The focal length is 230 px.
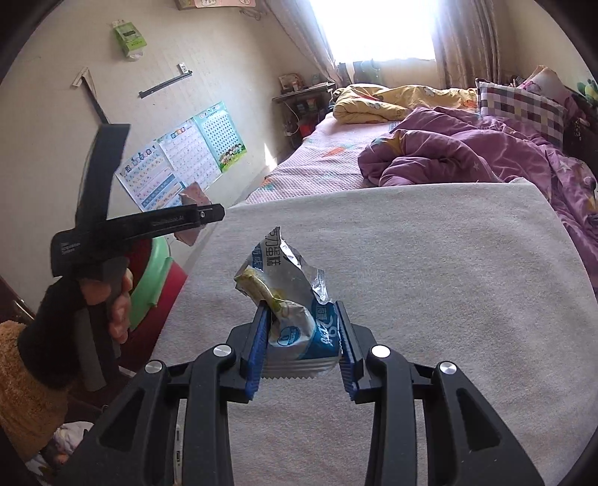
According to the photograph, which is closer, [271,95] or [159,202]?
[159,202]

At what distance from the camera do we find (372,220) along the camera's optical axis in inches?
10.59

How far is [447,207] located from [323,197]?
6.94 inches

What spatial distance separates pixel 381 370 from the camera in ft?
0.222

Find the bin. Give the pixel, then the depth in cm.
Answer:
(150, 284), 23.6 cm

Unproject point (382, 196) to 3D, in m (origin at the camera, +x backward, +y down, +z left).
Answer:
(-0.291, -0.075, -0.111)

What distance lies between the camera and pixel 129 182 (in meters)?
1.143

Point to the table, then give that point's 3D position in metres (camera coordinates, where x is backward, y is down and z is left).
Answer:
(449, 280), at (-0.183, 0.027, -0.141)

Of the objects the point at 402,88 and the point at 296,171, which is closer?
the point at 296,171

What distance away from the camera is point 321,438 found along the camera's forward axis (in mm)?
131

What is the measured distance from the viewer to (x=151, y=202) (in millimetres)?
1320

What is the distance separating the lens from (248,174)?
7.039ft

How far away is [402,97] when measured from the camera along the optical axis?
50.72 inches

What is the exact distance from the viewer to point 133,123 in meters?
1.047

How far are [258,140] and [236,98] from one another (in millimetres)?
519

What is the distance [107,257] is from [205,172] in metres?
1.825

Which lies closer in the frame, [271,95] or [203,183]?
[203,183]

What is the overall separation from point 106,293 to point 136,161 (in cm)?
152.4

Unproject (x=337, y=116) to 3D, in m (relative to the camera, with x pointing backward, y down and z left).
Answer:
(-1.473, -0.999, -0.278)
